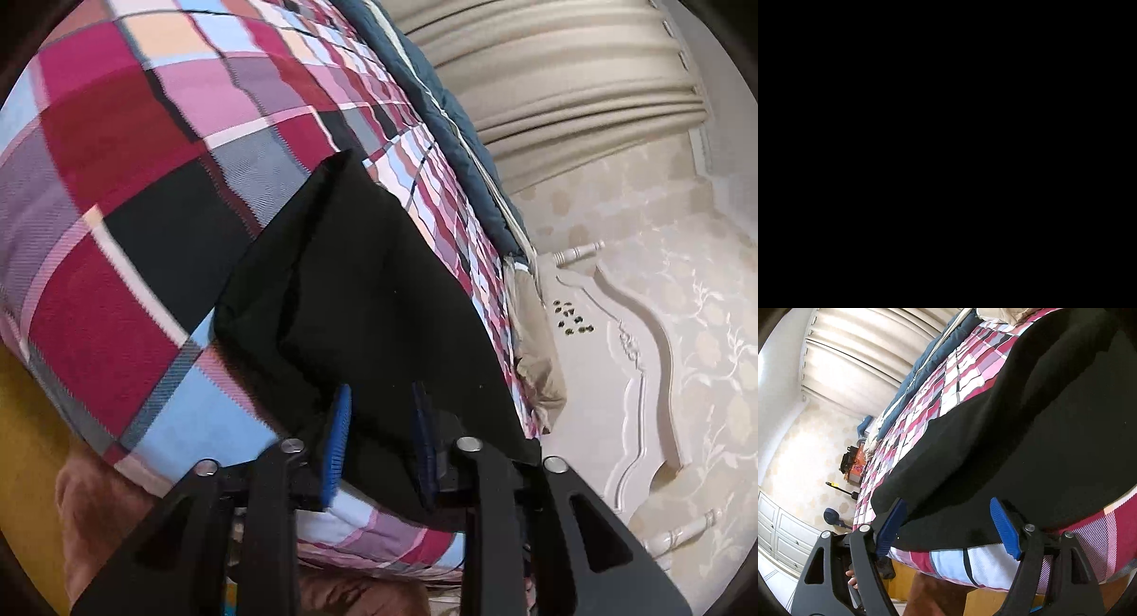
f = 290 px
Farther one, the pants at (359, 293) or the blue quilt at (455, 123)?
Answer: the blue quilt
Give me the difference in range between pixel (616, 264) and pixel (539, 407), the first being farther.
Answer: 40.1 centimetres
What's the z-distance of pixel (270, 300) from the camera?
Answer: 13.0 centimetres
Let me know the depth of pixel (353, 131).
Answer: 26.8 centimetres
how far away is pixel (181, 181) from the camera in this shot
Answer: 10.0 centimetres
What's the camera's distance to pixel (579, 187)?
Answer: 141.8 centimetres
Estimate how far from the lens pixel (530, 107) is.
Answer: 118.0 centimetres
